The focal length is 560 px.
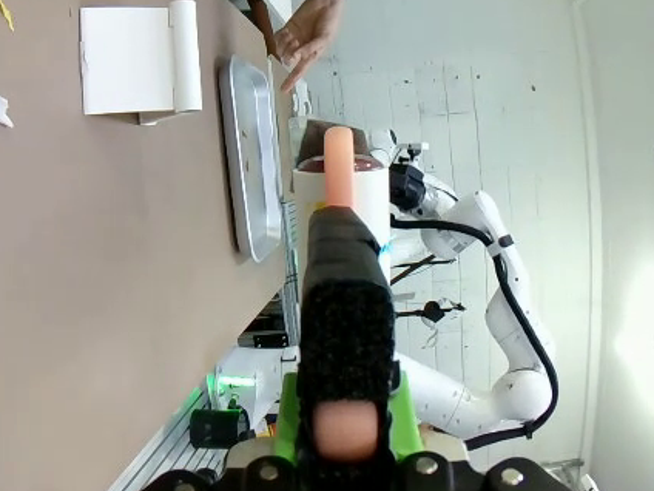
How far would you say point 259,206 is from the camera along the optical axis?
43.63 inches

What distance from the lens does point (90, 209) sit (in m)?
0.471

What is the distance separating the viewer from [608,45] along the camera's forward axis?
3.079 m

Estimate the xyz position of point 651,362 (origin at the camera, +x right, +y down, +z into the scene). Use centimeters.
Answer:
(190.9, 69.5, 287.3)

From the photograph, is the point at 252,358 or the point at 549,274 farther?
the point at 549,274

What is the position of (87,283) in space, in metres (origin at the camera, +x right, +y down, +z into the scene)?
(-0.208, 0.034, 0.457)

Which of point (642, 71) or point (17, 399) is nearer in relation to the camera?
point (17, 399)

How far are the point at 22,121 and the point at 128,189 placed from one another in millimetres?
186

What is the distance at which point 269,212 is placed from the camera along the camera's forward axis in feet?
3.826

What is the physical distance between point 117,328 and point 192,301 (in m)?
0.207

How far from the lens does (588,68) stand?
3465 millimetres

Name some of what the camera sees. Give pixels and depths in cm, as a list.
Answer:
- black rough stick [347, 292]: 10.4 cm

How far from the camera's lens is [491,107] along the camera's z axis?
3710mm

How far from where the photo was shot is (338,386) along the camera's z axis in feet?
0.347

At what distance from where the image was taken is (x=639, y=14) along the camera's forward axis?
257.8 centimetres

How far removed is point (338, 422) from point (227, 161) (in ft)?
2.758

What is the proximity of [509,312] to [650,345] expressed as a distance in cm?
238.4

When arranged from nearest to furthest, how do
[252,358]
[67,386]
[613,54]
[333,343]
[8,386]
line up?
[333,343] < [8,386] < [67,386] < [252,358] < [613,54]
